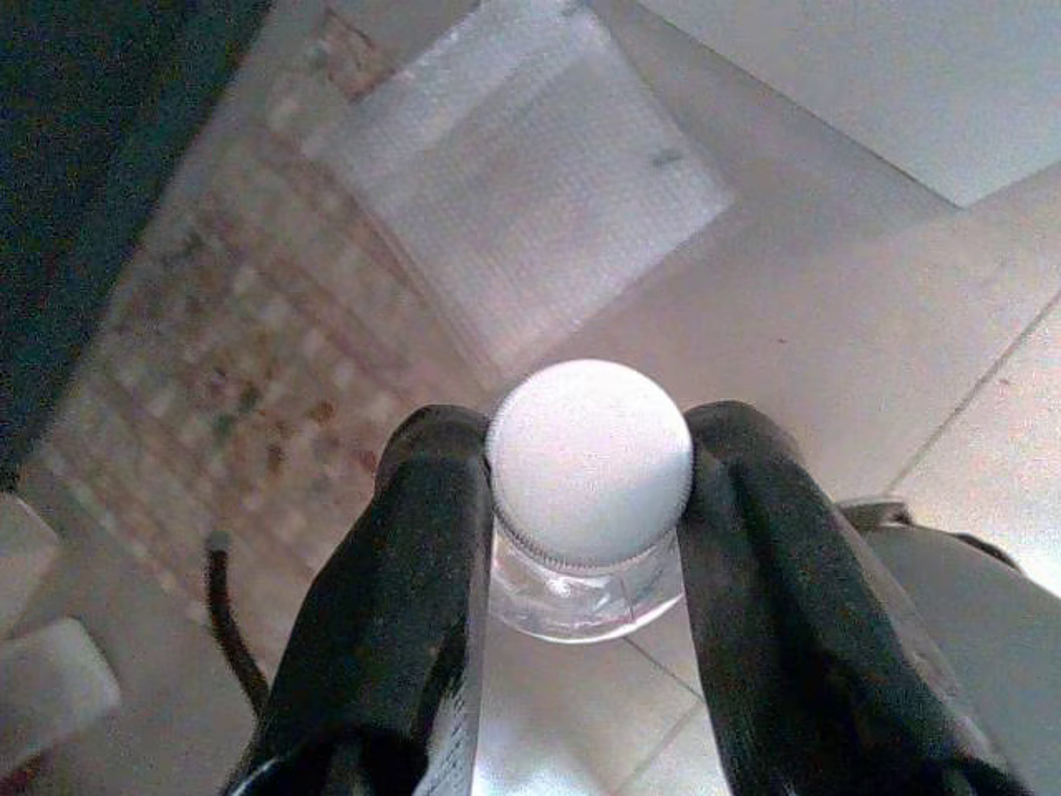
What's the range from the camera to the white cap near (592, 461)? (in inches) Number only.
3.4
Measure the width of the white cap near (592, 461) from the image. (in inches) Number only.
1.0
